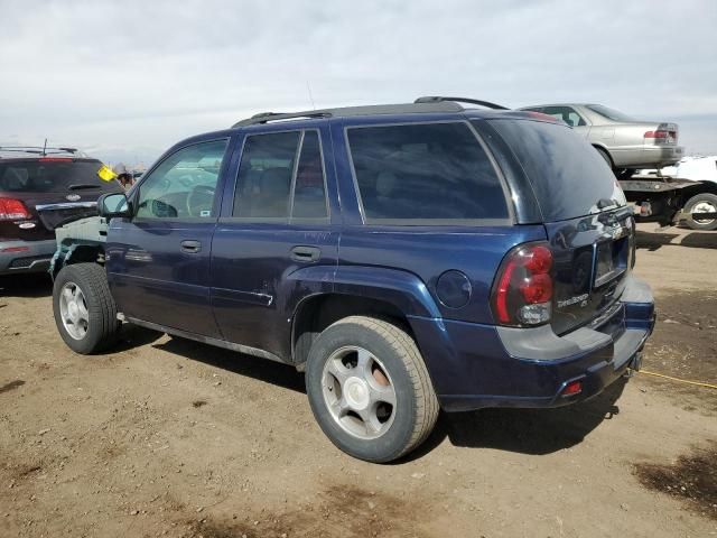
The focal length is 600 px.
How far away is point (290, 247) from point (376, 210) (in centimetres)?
57

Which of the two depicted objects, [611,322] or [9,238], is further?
[9,238]

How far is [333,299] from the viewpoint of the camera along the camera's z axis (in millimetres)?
3381

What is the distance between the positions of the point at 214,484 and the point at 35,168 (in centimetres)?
576

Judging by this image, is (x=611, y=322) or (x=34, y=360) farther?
(x=34, y=360)

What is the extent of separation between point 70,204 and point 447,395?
6.03m

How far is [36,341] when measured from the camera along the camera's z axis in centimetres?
557

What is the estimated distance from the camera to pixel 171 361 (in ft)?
16.2

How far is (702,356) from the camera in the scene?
4797 millimetres

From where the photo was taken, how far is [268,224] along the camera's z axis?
3.58m

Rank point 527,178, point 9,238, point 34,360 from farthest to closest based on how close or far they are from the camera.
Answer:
point 9,238 → point 34,360 → point 527,178

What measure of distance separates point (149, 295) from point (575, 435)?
2984 millimetres

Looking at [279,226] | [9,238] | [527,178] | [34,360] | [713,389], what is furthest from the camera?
[9,238]

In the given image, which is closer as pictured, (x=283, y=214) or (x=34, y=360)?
(x=283, y=214)

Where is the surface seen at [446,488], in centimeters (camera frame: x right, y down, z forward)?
(44, 109, 301)

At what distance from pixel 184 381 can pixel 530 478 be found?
2613 mm

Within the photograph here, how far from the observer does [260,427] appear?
372 centimetres

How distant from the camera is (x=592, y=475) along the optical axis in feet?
10.1

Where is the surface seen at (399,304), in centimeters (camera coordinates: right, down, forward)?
(20, 17, 294)

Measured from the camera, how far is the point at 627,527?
266 centimetres

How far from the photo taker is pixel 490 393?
9.23 feet

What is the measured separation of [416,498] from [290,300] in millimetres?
1238

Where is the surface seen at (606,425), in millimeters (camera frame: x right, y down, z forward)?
(1506, 949, 3660)
